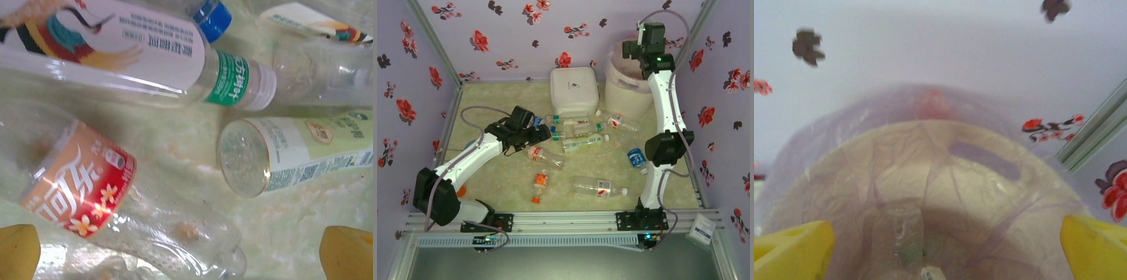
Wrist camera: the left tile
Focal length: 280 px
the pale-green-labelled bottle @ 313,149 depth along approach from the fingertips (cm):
12.4
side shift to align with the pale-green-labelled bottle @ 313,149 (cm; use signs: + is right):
10.6
